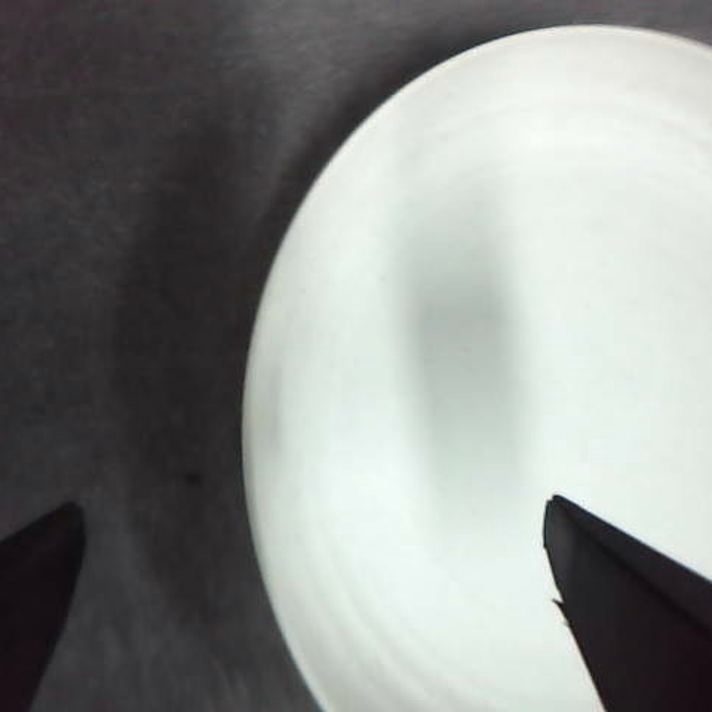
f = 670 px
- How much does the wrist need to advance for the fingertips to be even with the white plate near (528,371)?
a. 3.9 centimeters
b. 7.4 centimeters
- b
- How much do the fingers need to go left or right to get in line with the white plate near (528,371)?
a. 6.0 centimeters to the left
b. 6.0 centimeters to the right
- b
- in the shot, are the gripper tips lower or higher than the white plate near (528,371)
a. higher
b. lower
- b
